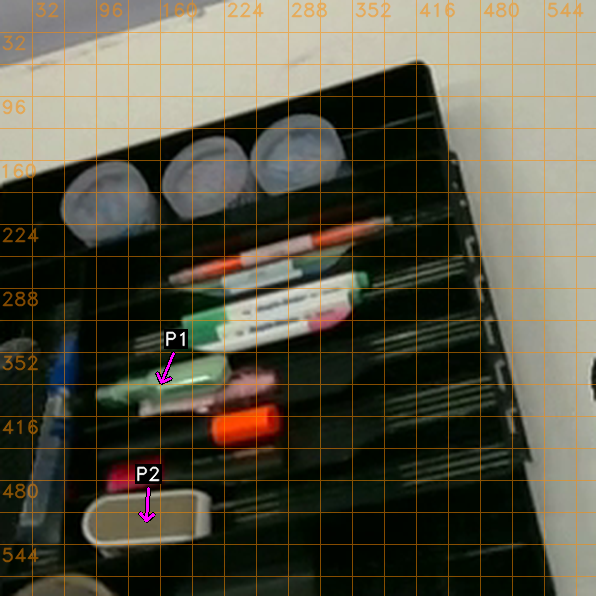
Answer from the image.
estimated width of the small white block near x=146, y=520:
3.0 cm
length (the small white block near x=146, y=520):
6.8 cm
